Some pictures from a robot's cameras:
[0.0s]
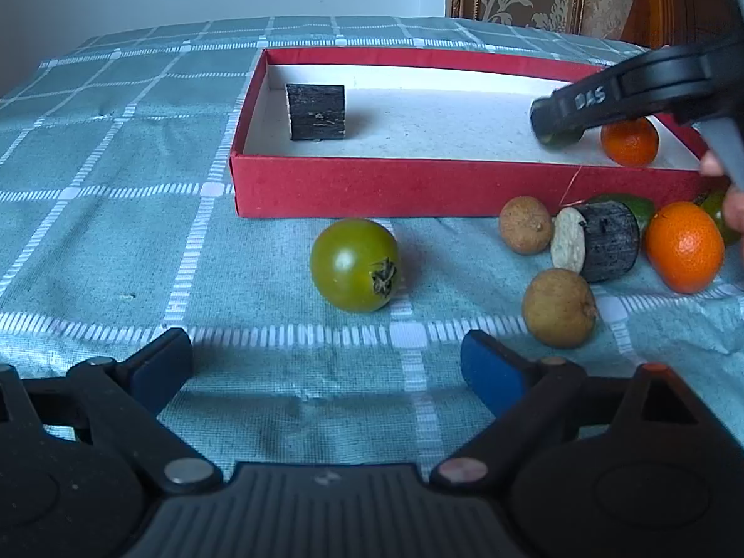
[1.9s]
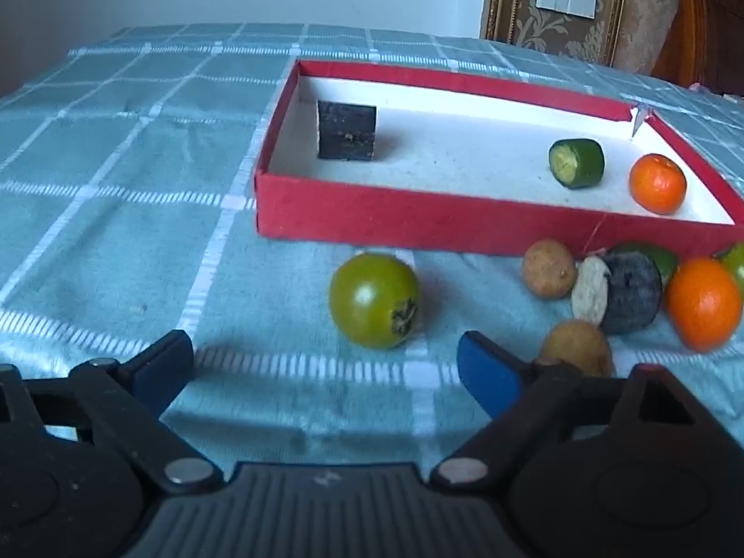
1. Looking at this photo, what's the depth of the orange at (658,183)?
About 25.2 cm
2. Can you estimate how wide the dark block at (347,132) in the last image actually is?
About 3.3 cm
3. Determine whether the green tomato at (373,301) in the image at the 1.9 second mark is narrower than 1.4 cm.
Nope
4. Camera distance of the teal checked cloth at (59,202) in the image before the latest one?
About 24.2 cm
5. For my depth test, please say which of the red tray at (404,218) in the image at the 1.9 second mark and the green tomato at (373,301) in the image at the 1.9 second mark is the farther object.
The red tray
